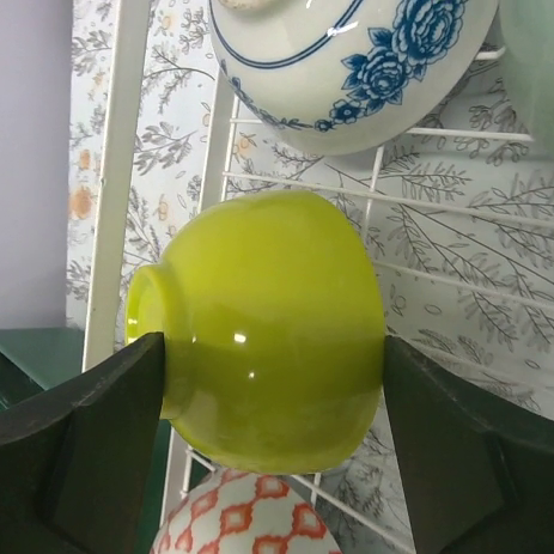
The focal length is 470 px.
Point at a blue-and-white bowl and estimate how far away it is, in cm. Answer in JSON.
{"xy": [341, 73], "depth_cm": 15.0}
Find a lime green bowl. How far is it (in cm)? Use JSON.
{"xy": [261, 297], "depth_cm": 13.6}
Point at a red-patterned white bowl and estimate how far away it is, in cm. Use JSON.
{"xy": [243, 522], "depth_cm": 20.2}
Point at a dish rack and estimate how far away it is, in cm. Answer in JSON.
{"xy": [104, 225], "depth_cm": 19.9}
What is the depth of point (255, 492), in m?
0.214
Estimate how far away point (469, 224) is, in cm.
20.5
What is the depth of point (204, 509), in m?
0.212
